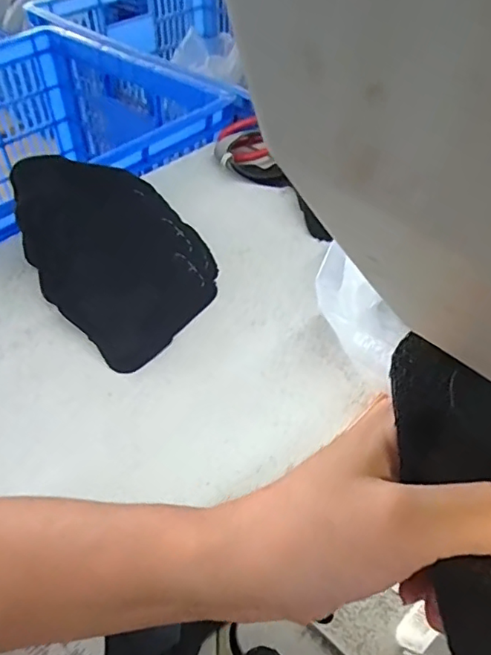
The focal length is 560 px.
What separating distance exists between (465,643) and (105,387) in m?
0.357

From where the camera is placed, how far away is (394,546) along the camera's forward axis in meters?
0.153

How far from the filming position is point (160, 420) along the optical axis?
44.3cm

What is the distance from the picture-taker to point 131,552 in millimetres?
203

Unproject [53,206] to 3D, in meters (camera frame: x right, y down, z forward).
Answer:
(-0.199, -0.124, 0.584)

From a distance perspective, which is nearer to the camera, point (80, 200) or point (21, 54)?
point (80, 200)

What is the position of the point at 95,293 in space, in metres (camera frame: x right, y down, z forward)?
(-0.141, -0.031, 0.524)

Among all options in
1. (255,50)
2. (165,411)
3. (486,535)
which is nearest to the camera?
(255,50)

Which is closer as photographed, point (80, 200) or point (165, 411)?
point (165, 411)

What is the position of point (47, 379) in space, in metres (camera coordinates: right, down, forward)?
(-0.169, 0.045, 0.472)

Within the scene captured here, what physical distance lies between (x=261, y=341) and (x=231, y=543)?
0.331 meters

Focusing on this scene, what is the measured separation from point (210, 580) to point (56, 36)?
1.138 metres

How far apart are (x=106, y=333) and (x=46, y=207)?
0.587ft

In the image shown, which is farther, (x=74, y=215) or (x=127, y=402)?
(x=74, y=215)

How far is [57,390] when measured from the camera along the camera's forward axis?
46.3cm

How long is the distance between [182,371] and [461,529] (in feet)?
1.131

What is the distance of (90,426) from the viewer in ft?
1.437

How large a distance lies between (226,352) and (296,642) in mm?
244

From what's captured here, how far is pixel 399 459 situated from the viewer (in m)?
0.174

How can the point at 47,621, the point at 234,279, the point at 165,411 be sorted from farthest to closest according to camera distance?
the point at 234,279 > the point at 165,411 > the point at 47,621

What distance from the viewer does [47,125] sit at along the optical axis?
3.865ft

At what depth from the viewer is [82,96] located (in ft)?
3.761

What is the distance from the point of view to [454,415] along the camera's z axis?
0.172m
